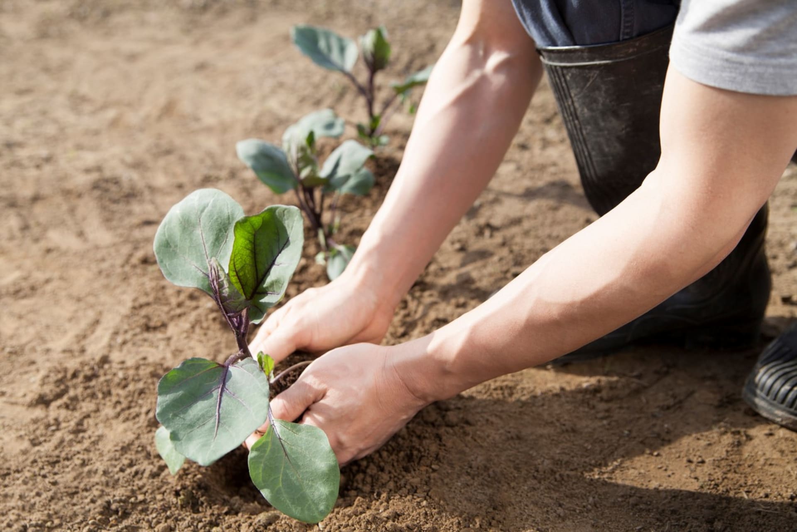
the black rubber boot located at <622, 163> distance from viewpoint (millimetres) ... 1097
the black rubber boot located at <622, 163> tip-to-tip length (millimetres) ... 340
